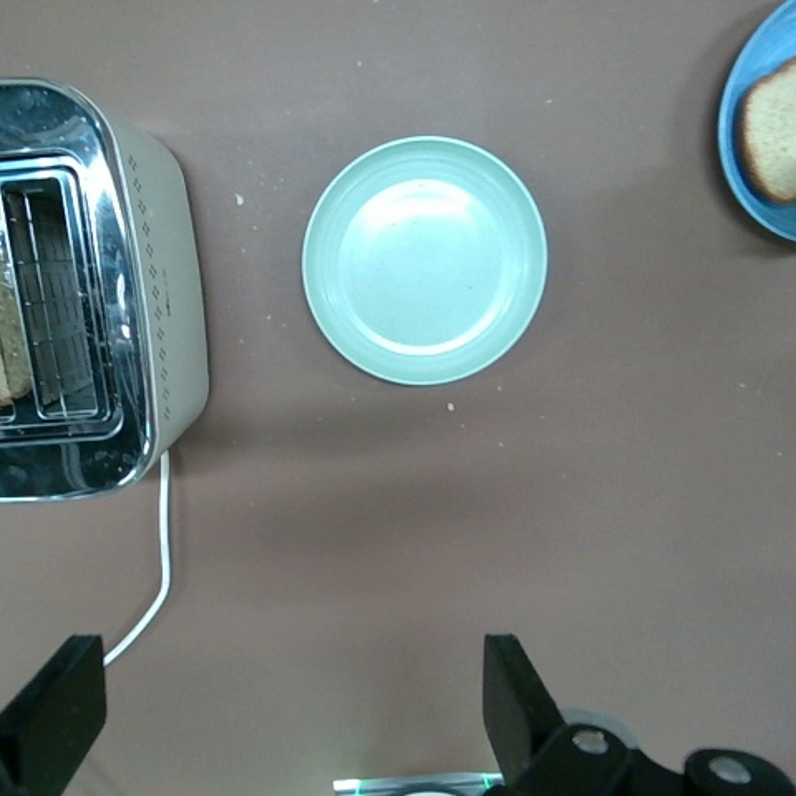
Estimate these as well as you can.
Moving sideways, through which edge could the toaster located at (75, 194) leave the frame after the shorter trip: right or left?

left

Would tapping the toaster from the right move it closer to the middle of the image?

no

